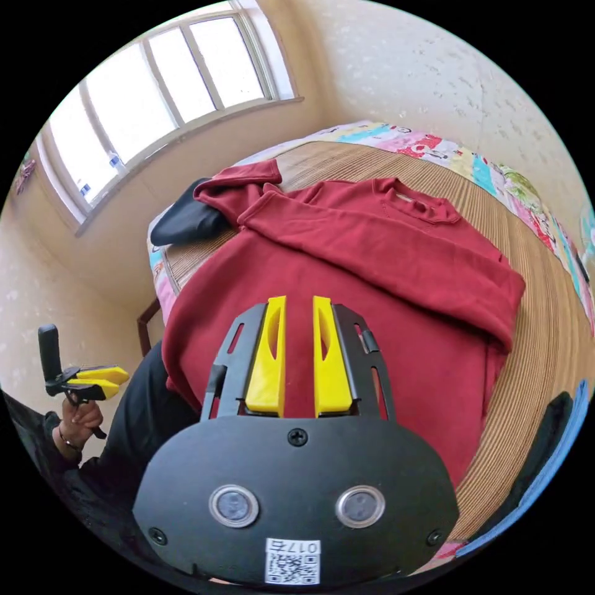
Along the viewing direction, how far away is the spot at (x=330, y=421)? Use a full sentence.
By my estimate, the spot at (x=330, y=421) is 4.8 cm from the camera.

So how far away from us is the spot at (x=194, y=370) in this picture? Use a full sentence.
The image puts the spot at (x=194, y=370) at a depth of 24.1 cm.

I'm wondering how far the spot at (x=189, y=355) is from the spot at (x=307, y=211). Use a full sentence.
The distance of the spot at (x=307, y=211) from the spot at (x=189, y=355) is about 37.2 cm.

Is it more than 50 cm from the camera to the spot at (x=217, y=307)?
No

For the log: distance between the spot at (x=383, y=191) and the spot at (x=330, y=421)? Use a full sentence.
The spot at (x=330, y=421) lies at a distance from the spot at (x=383, y=191) of about 47.9 cm.

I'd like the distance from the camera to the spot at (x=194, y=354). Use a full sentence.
The distance between the lens and the spot at (x=194, y=354) is 25.3 cm.

